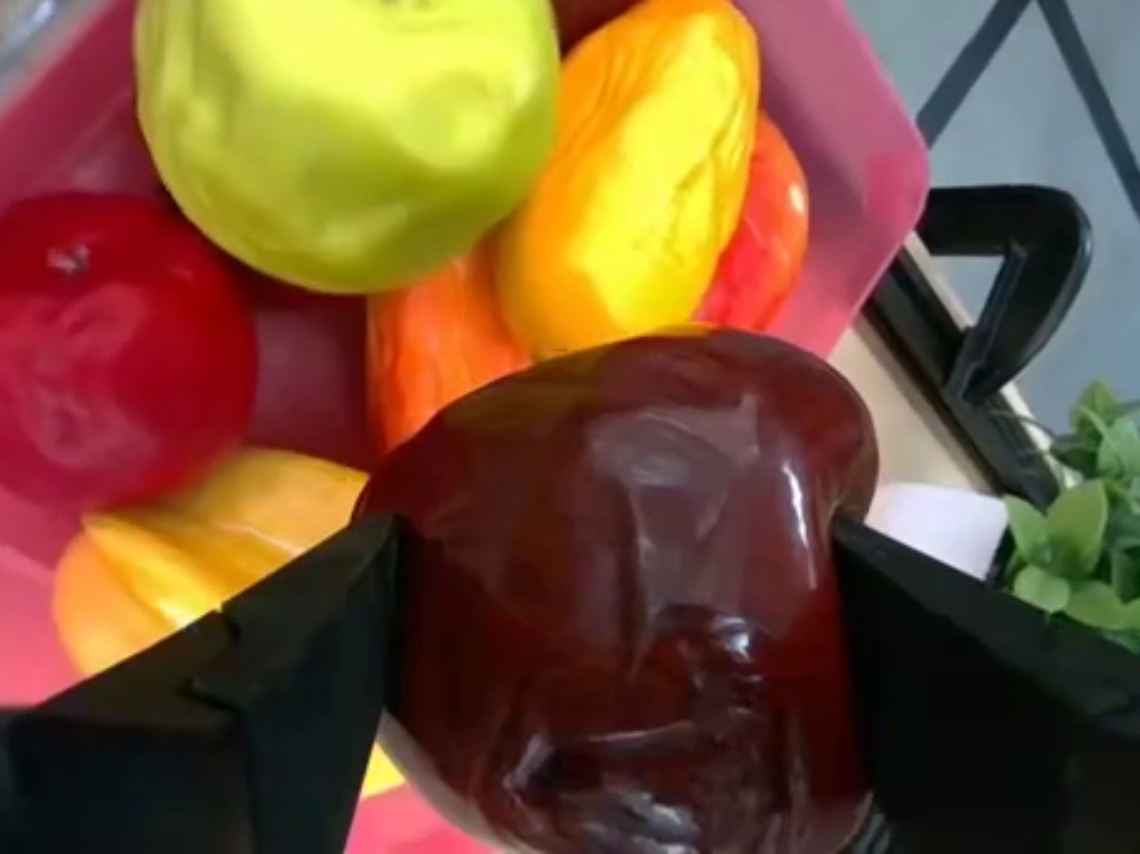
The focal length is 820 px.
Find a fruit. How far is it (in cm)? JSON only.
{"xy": [618, 229], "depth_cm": 16.8}
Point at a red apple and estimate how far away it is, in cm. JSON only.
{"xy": [89, 355], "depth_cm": 15.0}
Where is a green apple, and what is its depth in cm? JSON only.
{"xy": [345, 66], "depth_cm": 12.2}
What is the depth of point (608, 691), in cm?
8.3
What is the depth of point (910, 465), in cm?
35.7
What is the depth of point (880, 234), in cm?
24.4
